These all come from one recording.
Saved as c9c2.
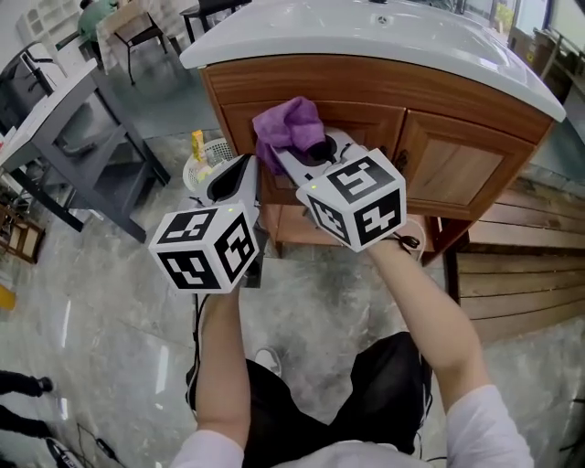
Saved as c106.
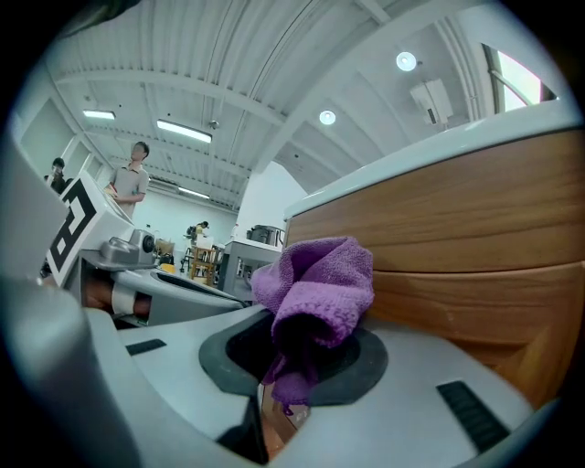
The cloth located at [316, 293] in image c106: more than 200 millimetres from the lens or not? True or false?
false
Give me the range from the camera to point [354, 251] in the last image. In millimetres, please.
87
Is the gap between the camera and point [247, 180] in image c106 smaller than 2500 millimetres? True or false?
false
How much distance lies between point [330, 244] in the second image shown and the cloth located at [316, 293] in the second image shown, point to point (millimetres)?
40
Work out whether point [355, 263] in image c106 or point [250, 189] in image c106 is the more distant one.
point [250, 189] in image c106
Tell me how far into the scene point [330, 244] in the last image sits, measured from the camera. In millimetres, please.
97
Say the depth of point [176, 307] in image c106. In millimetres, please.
72
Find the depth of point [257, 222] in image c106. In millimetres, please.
3263
